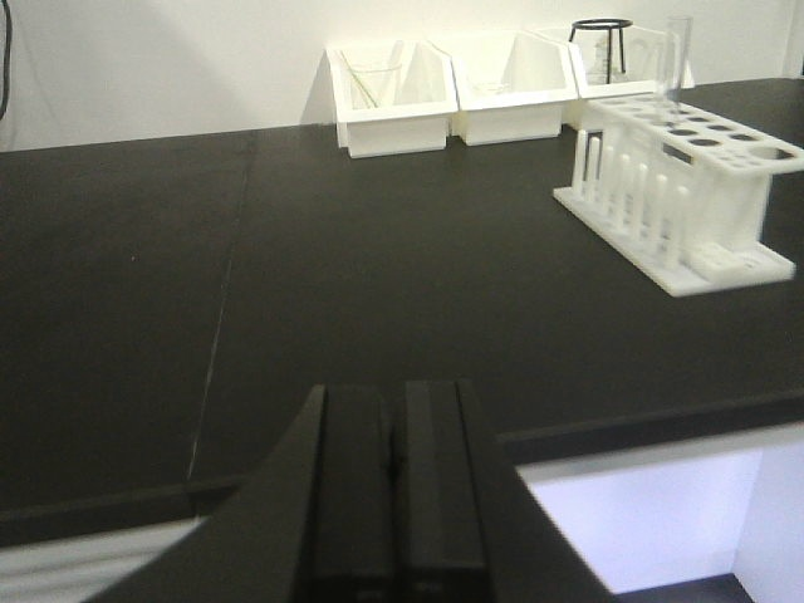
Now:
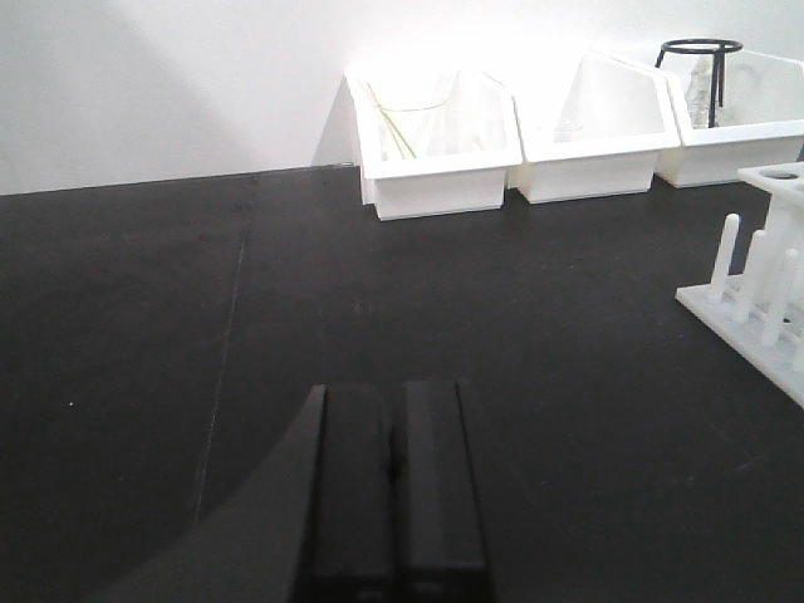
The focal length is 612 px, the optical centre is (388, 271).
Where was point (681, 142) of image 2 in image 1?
[578, 95]
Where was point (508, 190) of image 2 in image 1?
[451, 136]
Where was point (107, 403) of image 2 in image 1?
[160, 259]
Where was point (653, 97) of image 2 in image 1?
[560, 62]
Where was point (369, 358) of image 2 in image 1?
[338, 233]
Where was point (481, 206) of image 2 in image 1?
[430, 147]
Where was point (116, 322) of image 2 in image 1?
[157, 219]
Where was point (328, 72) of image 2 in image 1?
[312, 47]
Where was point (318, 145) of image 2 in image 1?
[304, 107]
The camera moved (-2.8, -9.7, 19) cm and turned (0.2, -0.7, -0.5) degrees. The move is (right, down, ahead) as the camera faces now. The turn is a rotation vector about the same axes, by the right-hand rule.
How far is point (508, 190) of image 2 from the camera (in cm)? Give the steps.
Match in image 1: (451, 136)
Lens distortion: small
Without the rotation = (451, 136) rotated by (-0.2, 0.7, 0.5) degrees = (460, 139)
Disparity in y = 139 - 190 = -51 px
Pixels from centre = 139 - 271 = -132 px
Depth = (focal length · move down - pixels from centre · move ahead) / disparity = (612 · (-9.7) - (-132) · 19) / (-51) = (-5936.4 - (-2508)) / (-51) = -3428.4 / (-51) = 67.2 cm
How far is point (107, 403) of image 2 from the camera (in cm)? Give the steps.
Match in image 1: (160, 259)
Lens distortion: small
Without the rotation = (160, 259) rotated by (-0.2, 0.7, 0.5) degrees = (169, 259)
Disparity in y = 259 - 403 = -144 px
Pixels from centre = 259 - 271 = -12 px
Depth = (focal length · move down - pixels from centre · move ahead) / disparity = (612 · (-9.7) - (-12) · 19) / (-144) = (-5936.4 - (-228)) / (-144) = -5708.4 / (-144) = 39.6 cm
